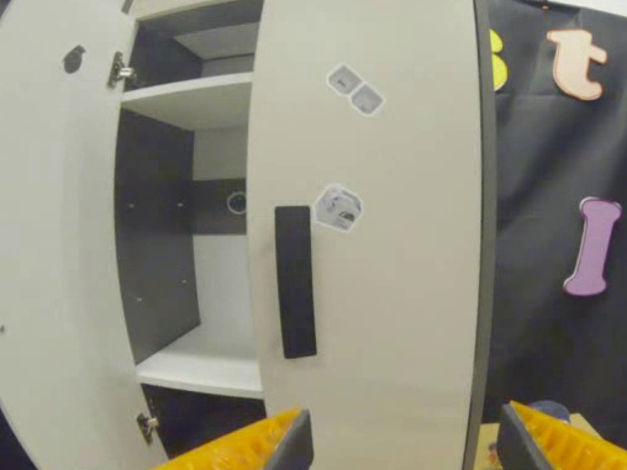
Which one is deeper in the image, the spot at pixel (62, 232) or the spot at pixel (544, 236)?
The spot at pixel (544, 236)
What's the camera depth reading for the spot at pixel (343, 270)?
0.396 metres
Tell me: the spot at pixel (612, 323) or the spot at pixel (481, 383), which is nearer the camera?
The spot at pixel (481, 383)
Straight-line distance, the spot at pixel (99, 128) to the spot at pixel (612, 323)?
1.264 metres
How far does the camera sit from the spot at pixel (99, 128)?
0.445 metres
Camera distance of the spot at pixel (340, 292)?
0.398 metres
